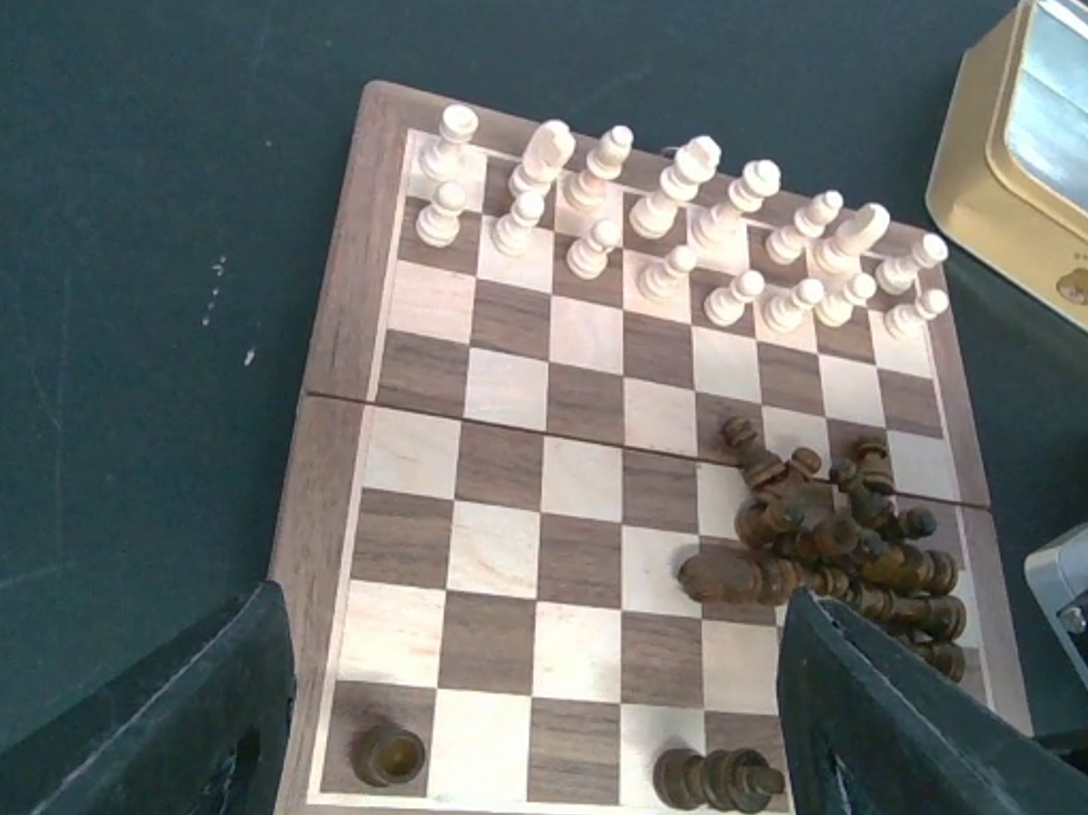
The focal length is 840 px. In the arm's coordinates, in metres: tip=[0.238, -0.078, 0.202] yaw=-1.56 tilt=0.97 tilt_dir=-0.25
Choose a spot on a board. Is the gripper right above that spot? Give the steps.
Board: pixel (534, 464)
Spot straight below the gripper: (338, 724)
Error right in the picture ≈ 0.059 m
Error up in the picture ≈ 0.086 m
Picture right, in the arm's axes = (cos(yaw), sin(yaw)) = (cos(-1.56), sin(-1.56)) = (0.011, -1.000)
Picture up, in the arm's axes = (-sin(yaw), cos(yaw)) = (1.000, 0.011)
Move = error right · picture right + error up · picture up = 0.059 · (0.011, -1.000) + 0.086 · (1.000, 0.011) = (0.087, -0.058) m
New position = tip + move = (0.238, -0.078) + (0.087, -0.058) = (0.325, -0.136) m
Length of the move = √(0.087² + (-0.058)²) = 0.105 m
Lined up (within 0.02 m)? 0.105 ≥ 0.02, so no
